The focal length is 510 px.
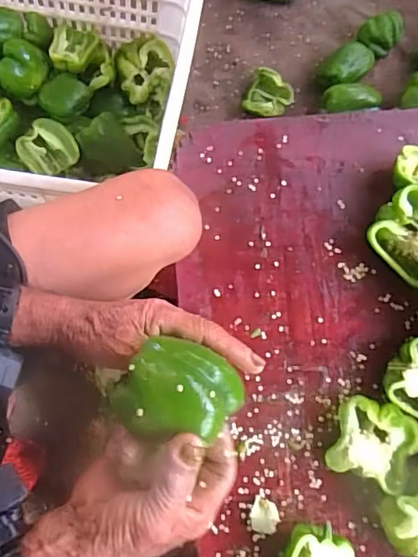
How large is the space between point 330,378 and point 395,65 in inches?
28.90

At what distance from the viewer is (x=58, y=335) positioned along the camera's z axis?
1.325ft

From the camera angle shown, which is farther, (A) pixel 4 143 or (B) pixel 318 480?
(A) pixel 4 143

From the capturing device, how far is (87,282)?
44.8 centimetres

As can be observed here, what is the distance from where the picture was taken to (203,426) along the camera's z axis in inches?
13.93

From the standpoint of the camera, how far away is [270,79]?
90.4cm

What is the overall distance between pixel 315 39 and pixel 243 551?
0.882m

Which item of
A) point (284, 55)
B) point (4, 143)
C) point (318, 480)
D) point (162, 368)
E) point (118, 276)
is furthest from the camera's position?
point (284, 55)

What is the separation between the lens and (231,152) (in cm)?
56.9

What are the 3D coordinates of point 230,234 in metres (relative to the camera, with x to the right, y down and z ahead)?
(0.018, -0.050, 0.556)

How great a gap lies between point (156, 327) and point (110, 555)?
160mm

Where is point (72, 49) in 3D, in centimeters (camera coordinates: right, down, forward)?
(-23.6, -39.0, 81.0)

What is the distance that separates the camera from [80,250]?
43.7 centimetres

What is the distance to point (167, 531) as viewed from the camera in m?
0.356

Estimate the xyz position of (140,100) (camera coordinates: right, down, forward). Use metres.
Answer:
(-0.124, -0.309, 0.849)

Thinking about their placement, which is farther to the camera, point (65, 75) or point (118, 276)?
point (65, 75)

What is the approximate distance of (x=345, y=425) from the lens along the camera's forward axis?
53.1 centimetres

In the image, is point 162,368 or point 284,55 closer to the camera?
point 162,368

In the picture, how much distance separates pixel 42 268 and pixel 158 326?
0.126 m

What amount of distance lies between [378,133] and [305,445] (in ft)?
1.148

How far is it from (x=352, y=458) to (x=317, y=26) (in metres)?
0.852

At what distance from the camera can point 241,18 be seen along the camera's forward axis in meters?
1.001

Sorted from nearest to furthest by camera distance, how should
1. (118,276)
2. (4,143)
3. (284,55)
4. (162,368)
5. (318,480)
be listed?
(162,368)
(118,276)
(318,480)
(4,143)
(284,55)
